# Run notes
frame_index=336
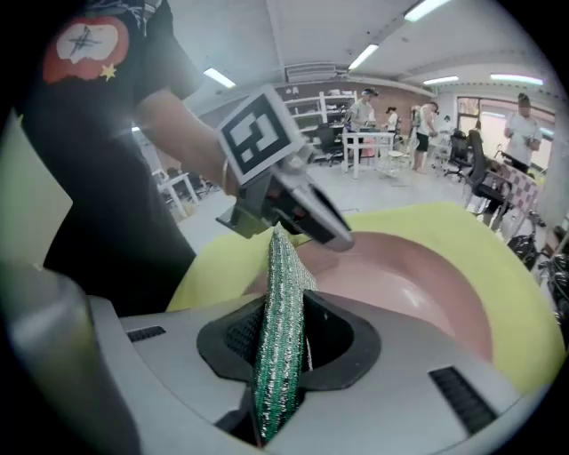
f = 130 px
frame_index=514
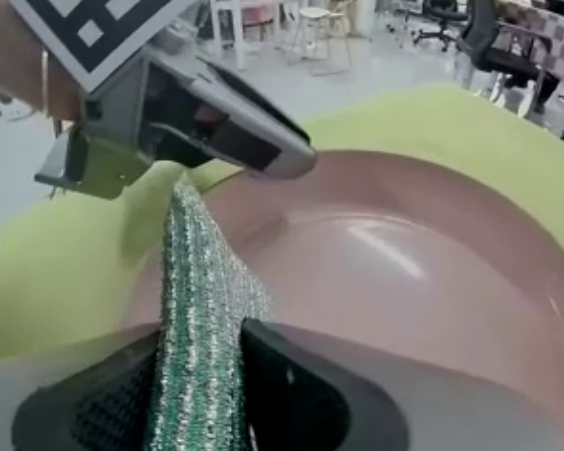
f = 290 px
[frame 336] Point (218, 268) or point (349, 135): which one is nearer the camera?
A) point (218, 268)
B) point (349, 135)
A
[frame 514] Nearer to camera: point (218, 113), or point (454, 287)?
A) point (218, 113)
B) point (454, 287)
A
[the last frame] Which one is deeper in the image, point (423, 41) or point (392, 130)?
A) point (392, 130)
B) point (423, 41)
B
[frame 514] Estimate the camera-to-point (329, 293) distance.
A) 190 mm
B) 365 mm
A
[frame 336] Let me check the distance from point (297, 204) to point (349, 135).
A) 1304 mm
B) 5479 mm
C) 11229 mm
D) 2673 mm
D
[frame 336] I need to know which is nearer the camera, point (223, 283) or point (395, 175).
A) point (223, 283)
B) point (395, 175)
A
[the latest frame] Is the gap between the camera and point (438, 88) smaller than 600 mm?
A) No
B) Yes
B
